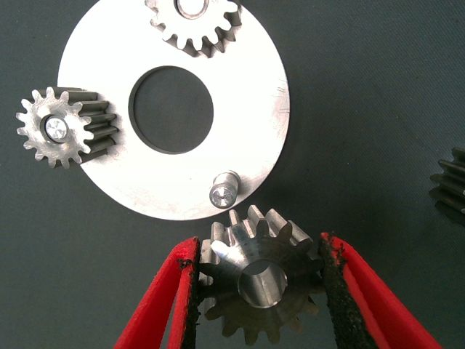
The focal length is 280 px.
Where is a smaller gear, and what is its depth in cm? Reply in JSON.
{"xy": [259, 275], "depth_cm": 9.5}
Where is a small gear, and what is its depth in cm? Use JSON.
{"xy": [67, 126], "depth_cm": 14.0}
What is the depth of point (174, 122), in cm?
17.0
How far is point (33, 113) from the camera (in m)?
0.138
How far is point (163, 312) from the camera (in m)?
0.073
